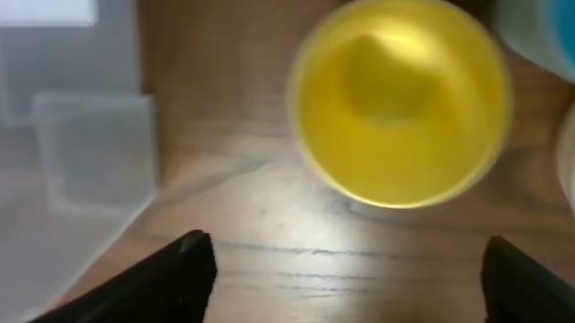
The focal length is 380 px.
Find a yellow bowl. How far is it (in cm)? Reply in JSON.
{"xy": [401, 88], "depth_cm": 21.0}
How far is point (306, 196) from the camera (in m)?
0.234
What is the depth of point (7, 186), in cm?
24.4
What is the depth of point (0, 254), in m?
0.258
